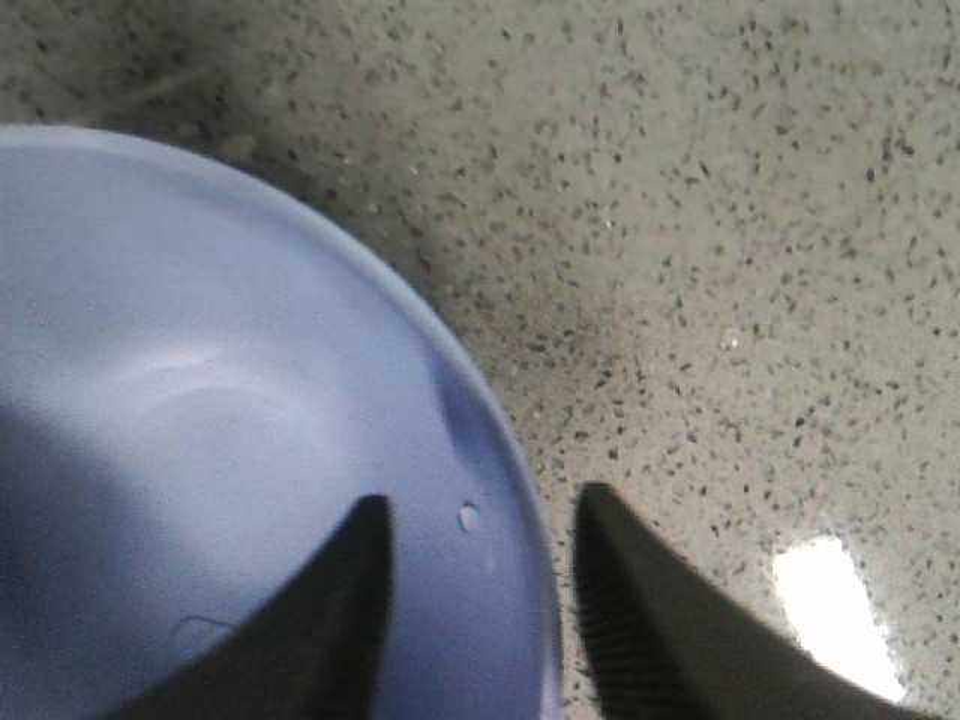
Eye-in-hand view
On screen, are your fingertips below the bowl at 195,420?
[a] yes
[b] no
[a] yes
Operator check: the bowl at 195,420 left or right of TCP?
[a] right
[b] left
[b] left
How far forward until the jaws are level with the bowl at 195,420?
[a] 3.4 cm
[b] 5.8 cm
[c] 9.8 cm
[b] 5.8 cm
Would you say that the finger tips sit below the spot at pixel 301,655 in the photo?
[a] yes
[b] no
[b] no
